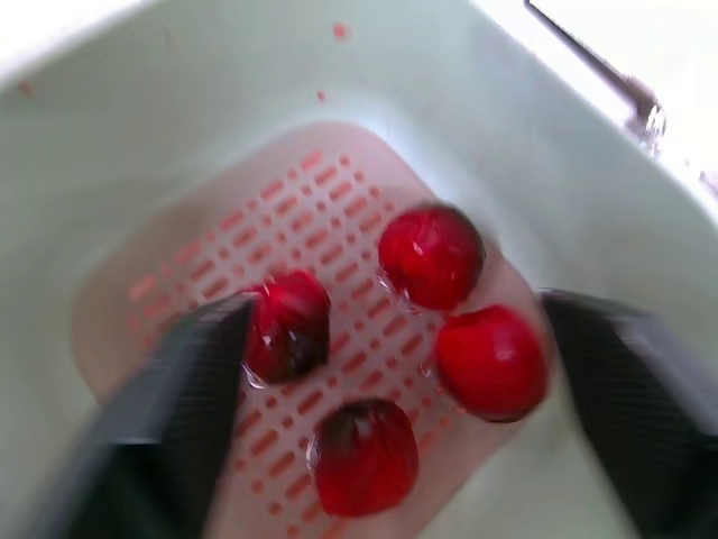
Depth order question: does the spot at column 392, row 116 come after the spot at column 198, row 347 going away from the camera?
a) Yes
b) No
Answer: a
How far does the spot at column 377, row 162 lie from the point of view of this shot?
a) 14.9 cm
b) 4.2 cm
c) 2.2 cm
d) 7.9 cm
Answer: a
The spot at column 342, row 448 vs the spot at column 227, row 448: is the first one nearer the camera?
a) Yes
b) No
Answer: b
What's the as-the-crow-flies distance from the spot at column 110, row 272 to the spot at column 650, row 146?
a) 10.3 cm
b) 14.5 cm
Answer: b
What's the camera's distance to the spot at column 110, row 272?
a) 6.9 cm
b) 3.5 cm
c) 26.9 cm
d) 13.6 cm
Answer: d
Let me know the depth of the spot at column 650, row 146.
a) 39.5 cm
b) 18.6 cm
c) 83.9 cm
d) 8.8 cm
Answer: d
Find the real distance, not the image one, between the spot at column 377, row 162 and the spot at column 392, row 116. I need it in centimetres.
Answer: 1.7 cm.
Now find how far the spot at column 227, row 448 is from the spot at column 342, row 448.
a) 1.8 cm
b) 3.8 cm
Answer: b
